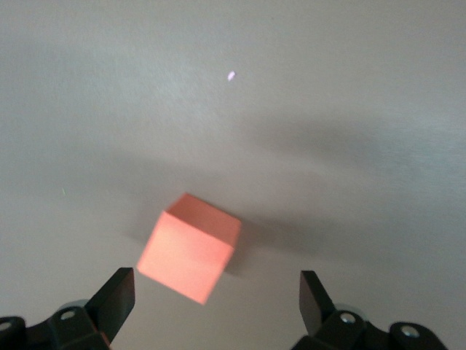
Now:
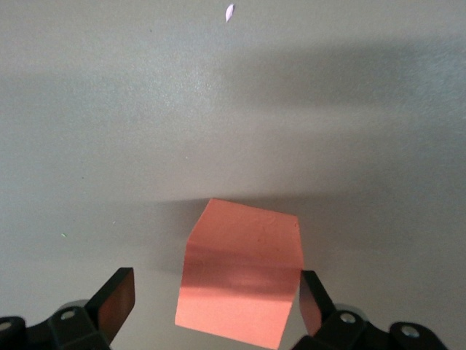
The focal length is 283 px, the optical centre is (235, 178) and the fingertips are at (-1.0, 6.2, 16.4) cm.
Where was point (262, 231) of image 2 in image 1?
[214, 223]
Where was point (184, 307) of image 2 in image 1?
[147, 259]
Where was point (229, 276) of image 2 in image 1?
[184, 244]
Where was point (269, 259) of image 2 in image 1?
[213, 239]
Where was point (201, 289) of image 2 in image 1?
[163, 249]
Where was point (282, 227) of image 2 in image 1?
[228, 224]
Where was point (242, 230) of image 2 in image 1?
[201, 218]
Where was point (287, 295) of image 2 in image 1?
[219, 266]
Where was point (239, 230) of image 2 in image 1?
[199, 217]
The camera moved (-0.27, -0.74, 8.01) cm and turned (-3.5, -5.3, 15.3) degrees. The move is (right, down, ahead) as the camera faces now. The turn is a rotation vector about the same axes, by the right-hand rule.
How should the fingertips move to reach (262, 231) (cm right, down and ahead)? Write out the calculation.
In image 1: (214, 223)
Lens distortion: small
Without the rotation = (214, 223) rotated by (3.5, 5.3, -15.3) degrees = (250, 206)
Disparity in y = 206 − 231 = -25 px
Pixels from centre = 206 − 178 = 28 px
Depth = (focal length × move down − pixels from centre × move ahead) ÷ disparity = (283 × (-0.74) − 28 × 8.01) ÷ (-25) = (-209.42 − 224.28) ÷ (-25) = -433.7 ÷ (-25) = 17.3 cm
Right of the camera = (x − centre x) × depth ÷ focal length = (262 − 235) × 17.3 ÷ 283 = 1.7 cm
Down from the camera = (y − centre y) × depth ÷ focal length = (231 − 178) × 17.3 ÷ 283 = 3.2 cm
From the fingertips = (right, down, depth) − fingertips = (1.7, 3.2, 17.3) − (-1.0, 6.2, 16.4) = (2.7, -3.0, 0.9) cm
Between the fingers? no
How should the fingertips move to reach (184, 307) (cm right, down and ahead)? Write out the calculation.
In image 1: (147, 259)
Lens distortion: small
Without the rotation = (147, 259) rotated by (3.5, 5.3, -15.3) degrees = (197, 255)
Disparity in y = 255 − 307 = -52 px
Pixels from centre = 255 − 178 = 77 px
Depth = (focal length × move down − pixels from centre × move ahead) ÷ disparity = (283 × (-0.74) − 77 × 8.01) ÷ (-52) = (-209.42 − 616.77) ÷ (-52) = -826.19 ÷ (-52) = 15.9 cm
Right of the camera = (x − centre x) × depth ÷ focal length = (184 − 235) × 15.9 ÷ 283 = -2.9 cm
Down from the camera = (y − centre y) × depth ÷ focal length = (307 − 178) × 15.9 ÷ 283 = 7.2 cm
From the fingertips = (right, down, depth) − fingertips = (-2.9, 7.2, 15.9) − (-1.0, 6.2, 16.4) = (-1.9, 1.0, -0.5) cm
Between the fingers? yes
